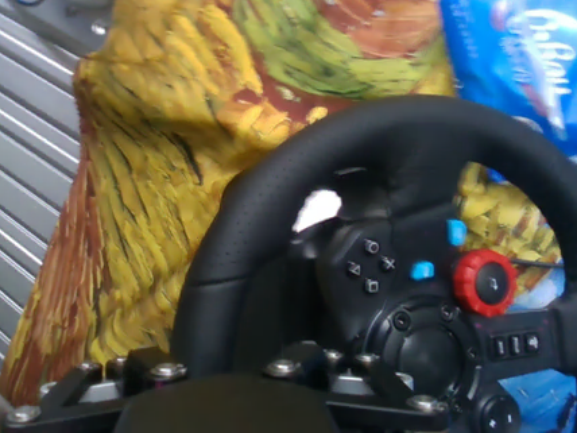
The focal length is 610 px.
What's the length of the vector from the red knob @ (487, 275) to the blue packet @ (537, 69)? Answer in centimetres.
about 15.9 centimetres
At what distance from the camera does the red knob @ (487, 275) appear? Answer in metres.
about 0.335 metres
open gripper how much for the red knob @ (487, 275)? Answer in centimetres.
about 3.7 centimetres
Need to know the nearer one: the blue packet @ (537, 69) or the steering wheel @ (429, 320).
the steering wheel
